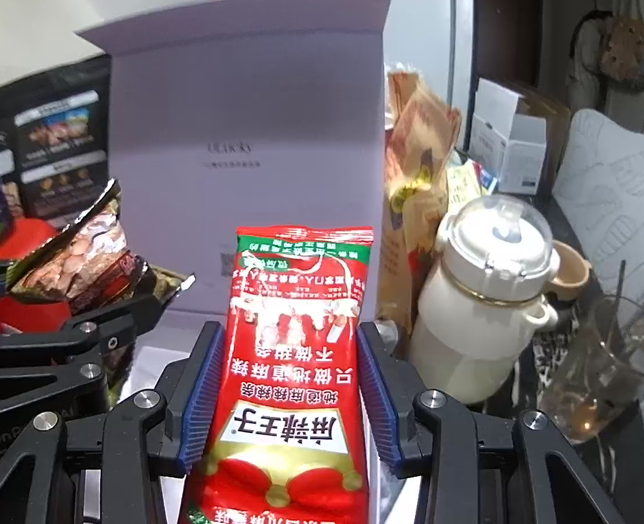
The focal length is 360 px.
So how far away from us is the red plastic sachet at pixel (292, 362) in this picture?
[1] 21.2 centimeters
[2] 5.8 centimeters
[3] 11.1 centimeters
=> [3]
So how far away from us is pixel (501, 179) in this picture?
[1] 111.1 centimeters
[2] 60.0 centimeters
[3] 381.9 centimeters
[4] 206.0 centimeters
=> [2]
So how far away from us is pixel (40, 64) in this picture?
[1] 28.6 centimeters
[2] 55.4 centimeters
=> [1]
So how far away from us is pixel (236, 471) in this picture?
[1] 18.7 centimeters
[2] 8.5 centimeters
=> [2]
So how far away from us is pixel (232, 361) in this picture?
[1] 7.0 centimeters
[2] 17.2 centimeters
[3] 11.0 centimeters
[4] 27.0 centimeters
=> [3]
